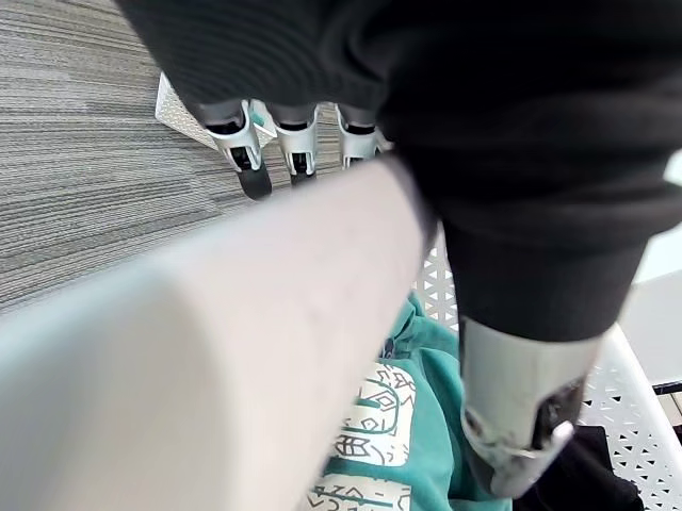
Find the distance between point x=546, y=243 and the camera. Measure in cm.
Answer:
It's about 6.0 centimeters away.
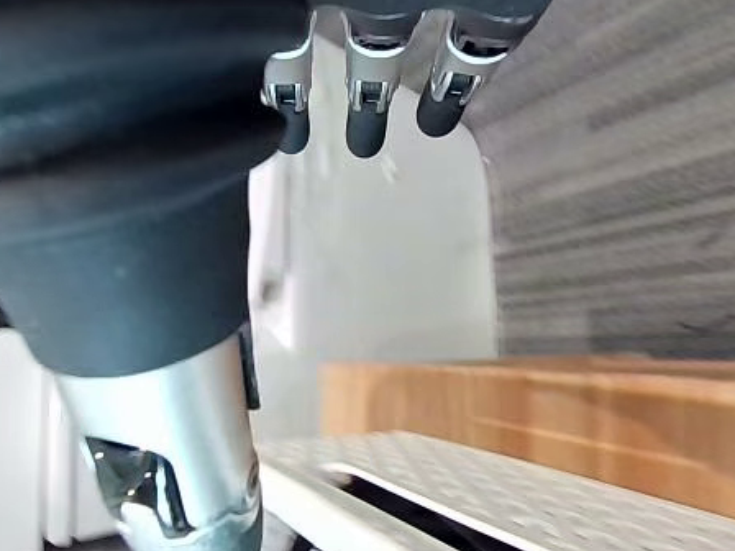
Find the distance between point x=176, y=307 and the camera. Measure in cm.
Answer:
It's about 5.9 centimeters away.
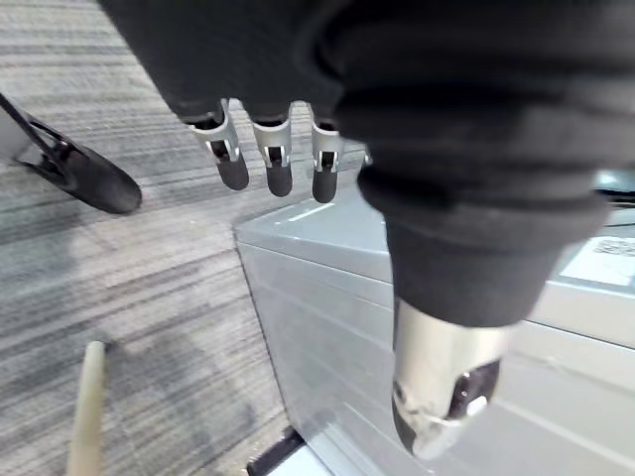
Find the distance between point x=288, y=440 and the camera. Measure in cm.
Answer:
It's about 70.5 centimeters away.
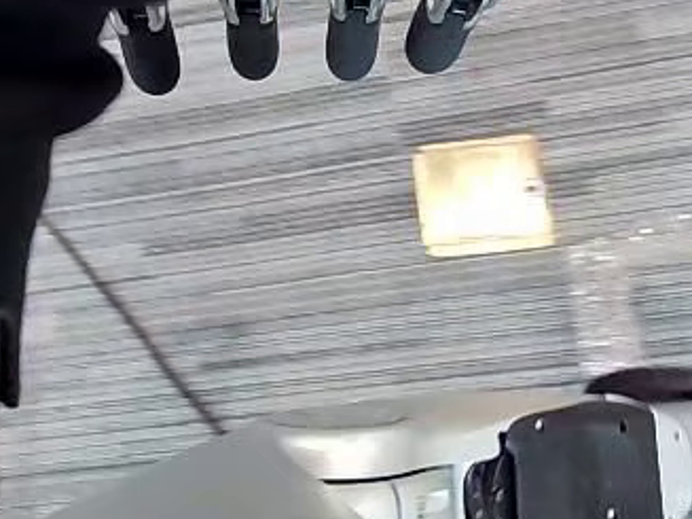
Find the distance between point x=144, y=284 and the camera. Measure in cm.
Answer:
It's about 64.6 centimeters away.
